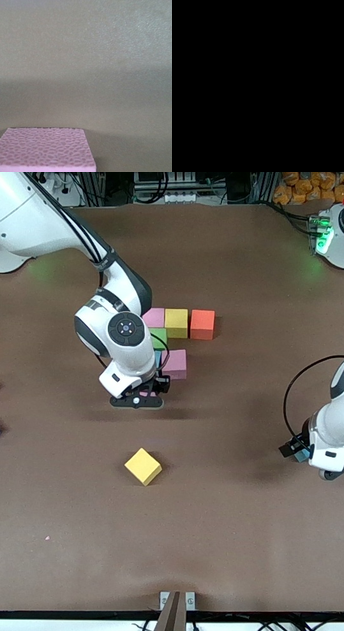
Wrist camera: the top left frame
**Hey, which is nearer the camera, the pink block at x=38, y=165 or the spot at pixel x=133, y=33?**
The pink block at x=38, y=165.

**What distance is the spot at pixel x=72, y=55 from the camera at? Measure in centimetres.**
15.3 cm.

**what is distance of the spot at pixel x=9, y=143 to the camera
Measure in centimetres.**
11.8 cm.

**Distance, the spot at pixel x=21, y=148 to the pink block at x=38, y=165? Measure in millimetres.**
24 mm.

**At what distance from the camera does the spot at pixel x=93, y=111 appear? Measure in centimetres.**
15.9 cm.

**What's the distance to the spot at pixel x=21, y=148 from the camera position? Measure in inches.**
4.5 in.

